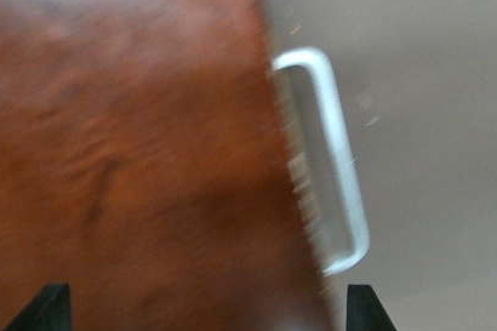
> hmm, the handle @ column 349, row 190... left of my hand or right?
right
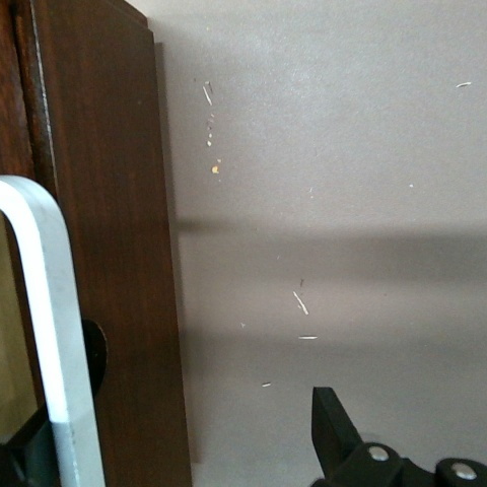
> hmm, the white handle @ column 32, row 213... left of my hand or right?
left
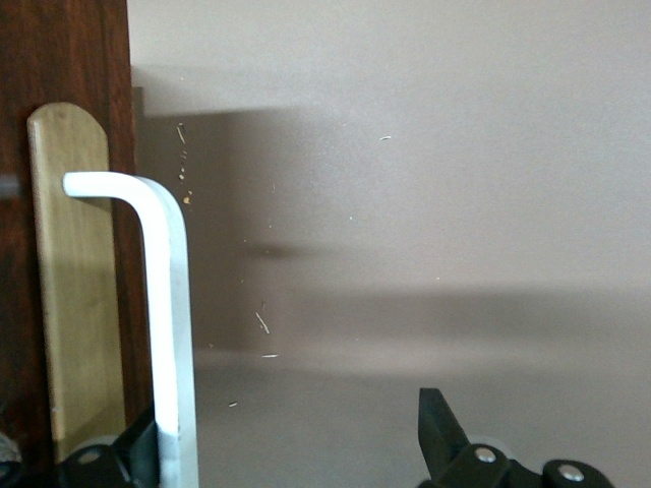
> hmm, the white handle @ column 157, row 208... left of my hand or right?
left
